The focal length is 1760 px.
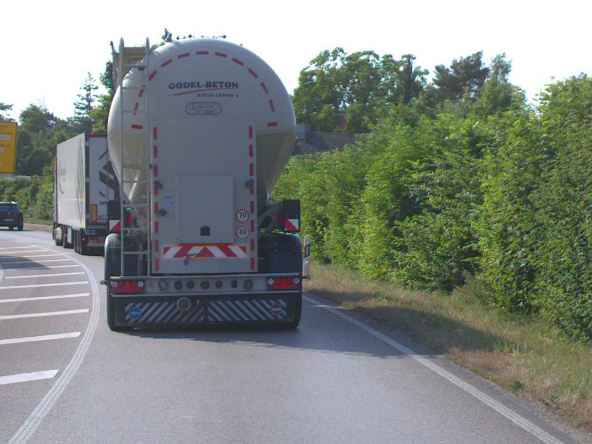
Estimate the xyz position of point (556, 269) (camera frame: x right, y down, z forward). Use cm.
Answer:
(344, 62, 2321)

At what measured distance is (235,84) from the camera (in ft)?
73.2

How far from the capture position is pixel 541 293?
2562 centimetres

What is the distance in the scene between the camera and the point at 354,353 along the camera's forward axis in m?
19.1

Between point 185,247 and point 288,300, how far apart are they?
145 cm

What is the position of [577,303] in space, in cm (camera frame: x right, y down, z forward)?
(360, 104, 2245)

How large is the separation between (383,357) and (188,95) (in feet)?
17.1

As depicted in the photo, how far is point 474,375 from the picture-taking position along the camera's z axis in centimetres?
1663

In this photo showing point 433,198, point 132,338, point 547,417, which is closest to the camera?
point 547,417

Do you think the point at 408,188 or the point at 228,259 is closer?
the point at 228,259

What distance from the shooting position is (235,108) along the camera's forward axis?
877 inches

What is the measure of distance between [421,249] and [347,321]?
37.4 ft

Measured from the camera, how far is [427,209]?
35195 mm

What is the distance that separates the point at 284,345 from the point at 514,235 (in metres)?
8.13

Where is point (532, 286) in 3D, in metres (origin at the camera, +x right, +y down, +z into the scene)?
(3.48, 0.94, 25.85)

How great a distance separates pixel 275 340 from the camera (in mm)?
21645

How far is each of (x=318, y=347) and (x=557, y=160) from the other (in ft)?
23.5

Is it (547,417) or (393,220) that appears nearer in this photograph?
(547,417)

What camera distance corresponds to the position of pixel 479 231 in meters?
31.4

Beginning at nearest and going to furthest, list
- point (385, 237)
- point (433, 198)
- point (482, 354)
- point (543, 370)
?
point (543, 370), point (482, 354), point (433, 198), point (385, 237)

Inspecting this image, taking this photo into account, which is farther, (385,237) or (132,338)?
(385,237)

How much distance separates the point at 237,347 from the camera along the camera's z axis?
1984 centimetres

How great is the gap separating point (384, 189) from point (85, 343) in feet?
71.8
